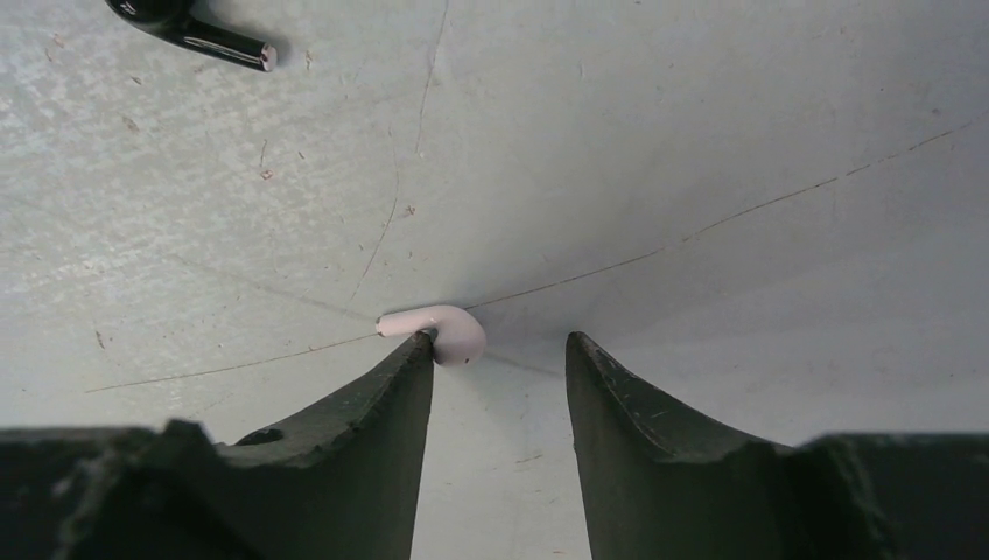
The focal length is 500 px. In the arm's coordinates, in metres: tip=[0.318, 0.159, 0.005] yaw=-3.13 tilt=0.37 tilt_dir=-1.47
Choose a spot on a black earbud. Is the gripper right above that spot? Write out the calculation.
Black earbud: at (193, 30)
Going straight down, the gripper lands at: (496, 337)
Offset right in the picture ≈ -0.062 m
Offset up in the picture ≈ 0.085 m
Picture right, in the arm's axes = (cos(yaw), sin(yaw)) = (cos(-3.13), sin(-3.13)) = (-1.000, -0.012)
Picture up, in the arm's axes = (-sin(yaw), cos(yaw)) = (0.012, -1.000)
Move = offset right × picture right + offset up × picture up = -0.062 × (-1.000, -0.012) + 0.085 × (0.012, -1.000) = (0.063, -0.084) m
New position = tip + move = (0.318, 0.159) + (0.063, -0.084) = (0.381, 0.075) m
Distance to move = √(0.063² + (-0.084)²) = 0.105 m
Lined up (within 0.02 m)? 0.105 ≥ 0.02, so no
